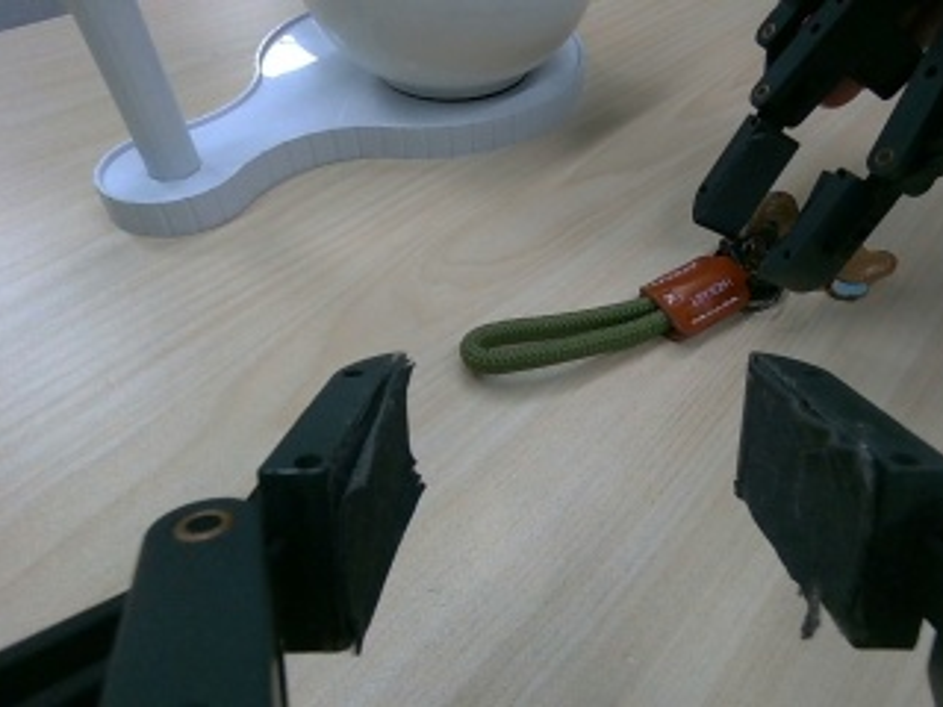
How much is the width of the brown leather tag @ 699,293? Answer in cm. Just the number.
2.3
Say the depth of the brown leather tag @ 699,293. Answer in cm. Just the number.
21.4
